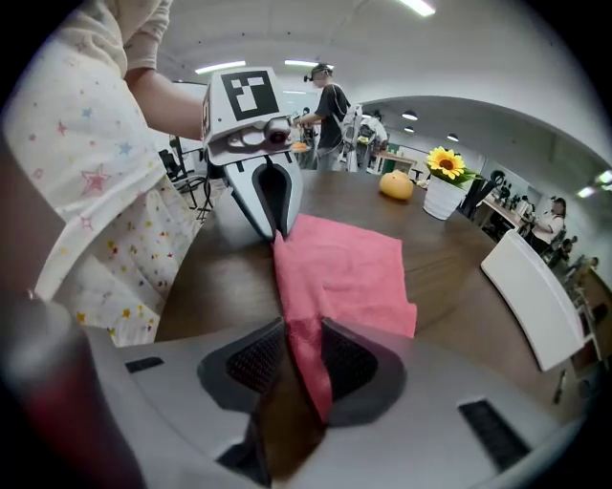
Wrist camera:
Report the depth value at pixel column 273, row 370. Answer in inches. Around 3.4 inches
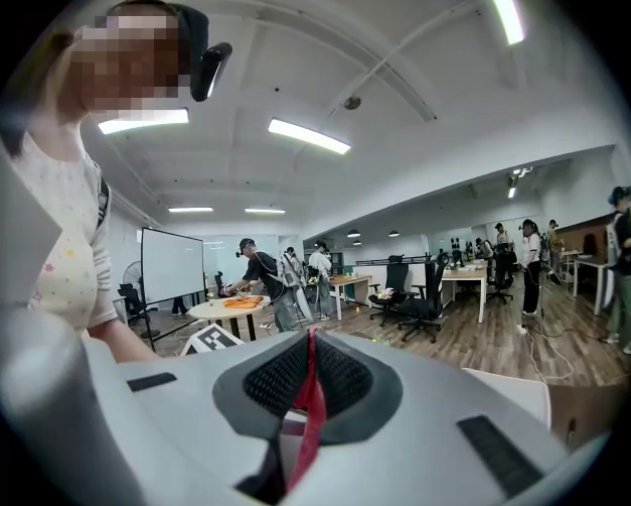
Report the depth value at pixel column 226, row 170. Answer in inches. Around 129.5 inches
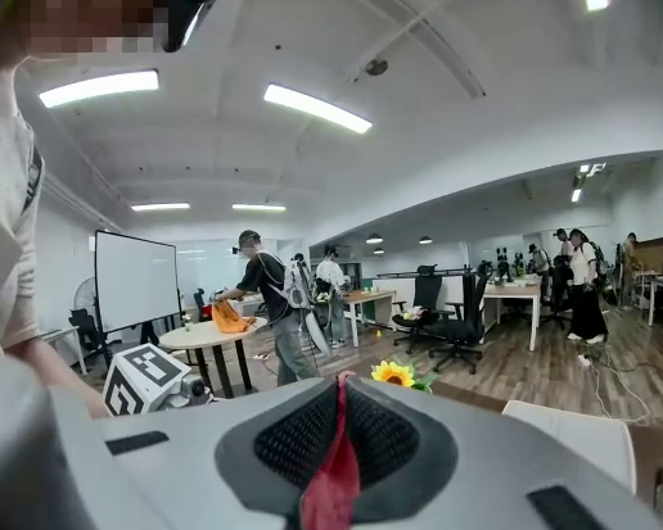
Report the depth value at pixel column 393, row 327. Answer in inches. Around 126.4 inches
